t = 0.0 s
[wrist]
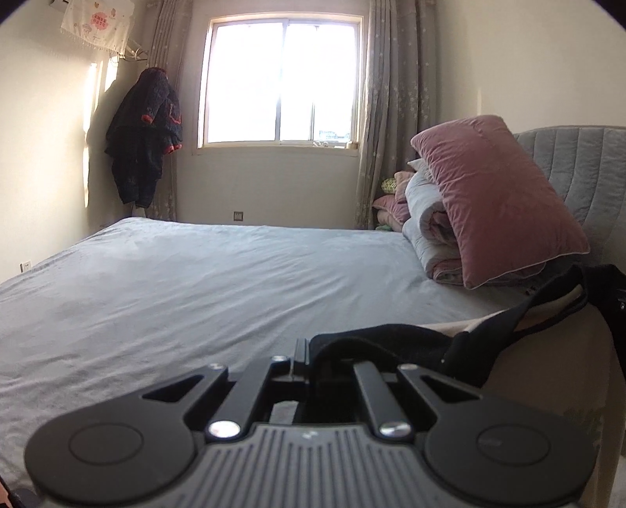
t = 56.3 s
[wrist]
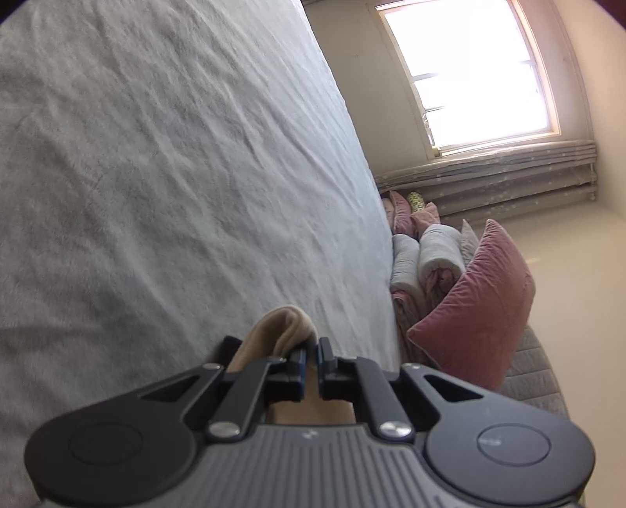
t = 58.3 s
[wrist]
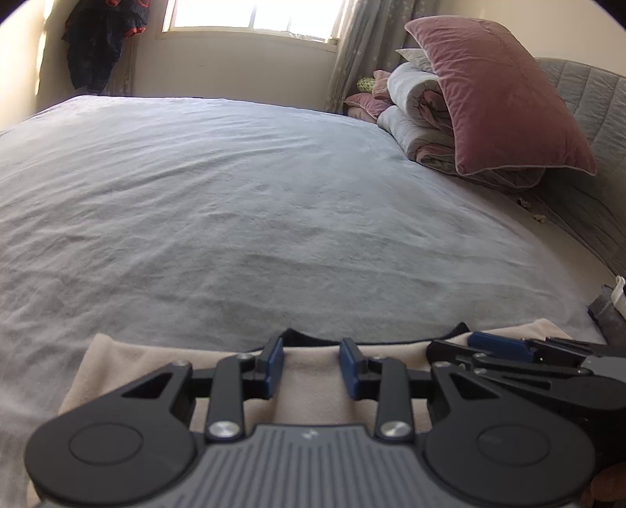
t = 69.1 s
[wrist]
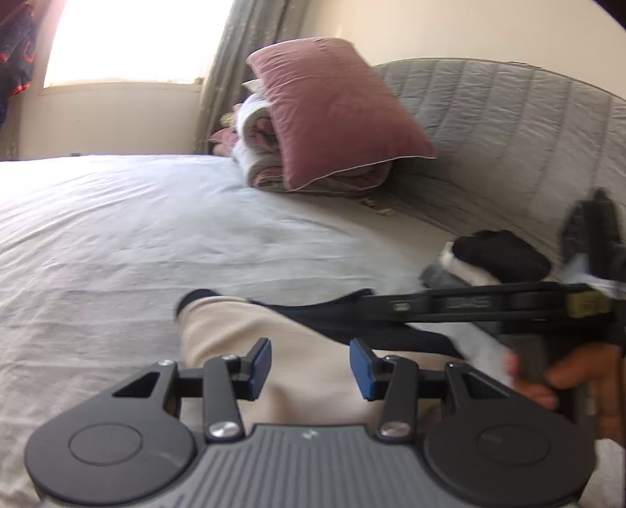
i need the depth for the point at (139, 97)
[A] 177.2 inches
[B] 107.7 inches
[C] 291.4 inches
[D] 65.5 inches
[D]
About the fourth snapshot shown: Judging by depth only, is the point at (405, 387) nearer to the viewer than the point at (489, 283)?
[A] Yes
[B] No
[A]
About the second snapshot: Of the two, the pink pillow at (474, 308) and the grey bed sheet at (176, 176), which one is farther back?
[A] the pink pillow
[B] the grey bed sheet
[A]
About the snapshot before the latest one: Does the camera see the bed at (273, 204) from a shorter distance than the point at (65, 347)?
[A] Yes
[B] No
[B]
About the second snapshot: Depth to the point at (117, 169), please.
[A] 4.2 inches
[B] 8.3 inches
[A]
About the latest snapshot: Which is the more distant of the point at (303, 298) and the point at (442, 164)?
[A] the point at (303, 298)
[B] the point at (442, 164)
[B]
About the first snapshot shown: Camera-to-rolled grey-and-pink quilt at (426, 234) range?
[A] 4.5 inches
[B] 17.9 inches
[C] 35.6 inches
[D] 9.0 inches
[C]
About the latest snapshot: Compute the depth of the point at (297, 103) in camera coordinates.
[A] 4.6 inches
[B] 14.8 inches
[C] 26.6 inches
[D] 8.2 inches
[C]
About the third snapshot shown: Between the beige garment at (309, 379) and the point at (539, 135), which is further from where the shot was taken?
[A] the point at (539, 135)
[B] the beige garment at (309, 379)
[A]
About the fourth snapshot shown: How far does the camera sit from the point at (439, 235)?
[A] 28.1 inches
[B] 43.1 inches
[A]
